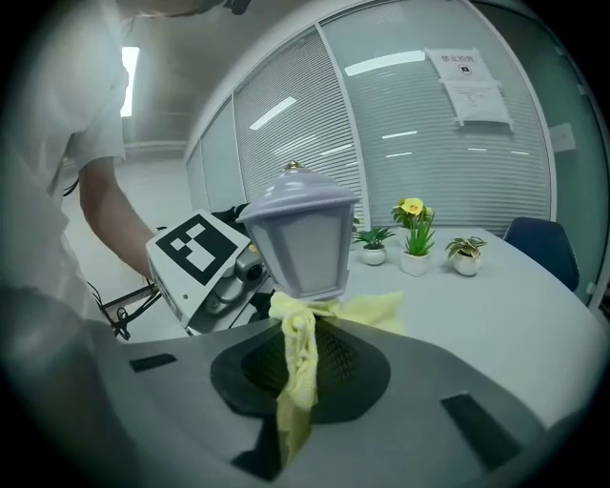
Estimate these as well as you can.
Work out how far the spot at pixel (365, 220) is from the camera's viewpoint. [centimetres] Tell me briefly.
From the viewpoint of this photo, the spot at pixel (365, 220) is 75.4cm away.
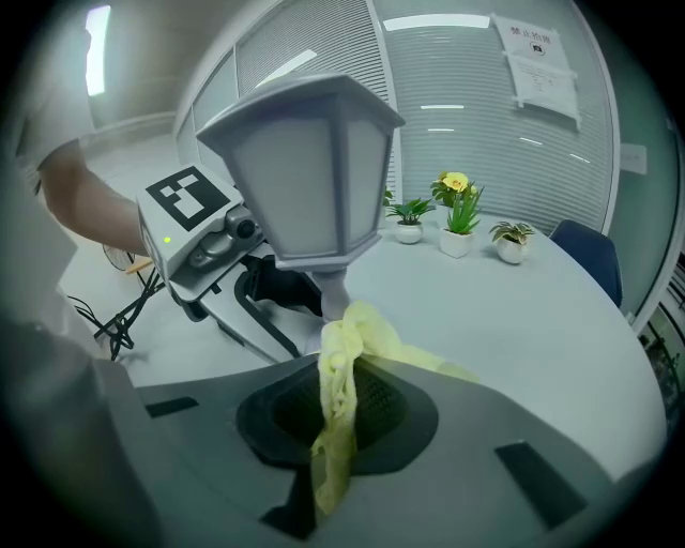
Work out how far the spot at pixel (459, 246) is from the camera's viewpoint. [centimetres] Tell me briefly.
From the viewpoint of this photo, the spot at pixel (459, 246) is 25.1cm away.
